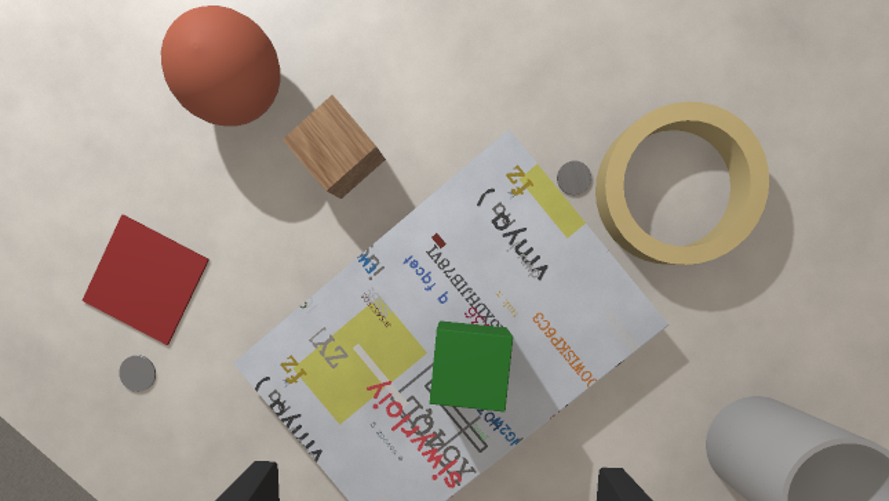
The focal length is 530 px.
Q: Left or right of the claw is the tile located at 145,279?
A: left
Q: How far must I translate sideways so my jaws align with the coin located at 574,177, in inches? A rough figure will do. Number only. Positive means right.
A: 3
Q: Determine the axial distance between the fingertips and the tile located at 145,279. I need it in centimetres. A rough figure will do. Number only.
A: 23
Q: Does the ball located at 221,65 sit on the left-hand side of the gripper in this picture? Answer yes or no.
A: Yes
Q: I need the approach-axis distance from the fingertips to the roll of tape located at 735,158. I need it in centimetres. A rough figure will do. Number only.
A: 22
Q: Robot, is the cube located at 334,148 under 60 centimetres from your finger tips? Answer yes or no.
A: Yes
